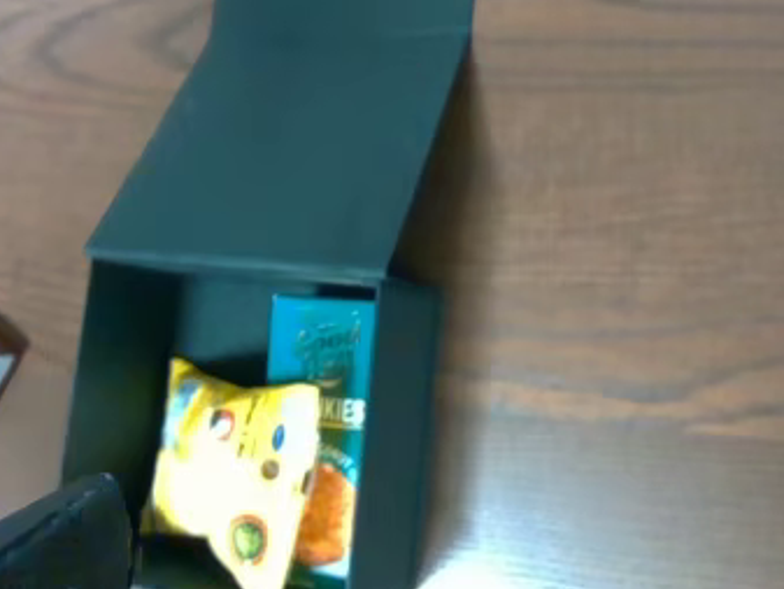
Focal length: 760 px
| end effector lateral offset to the yellow plastic snack pouch at (240, 441) | 13 centimetres left |
| forward reach from the fingertips to the yellow plastic snack pouch at (240, 441) | 26 centimetres |
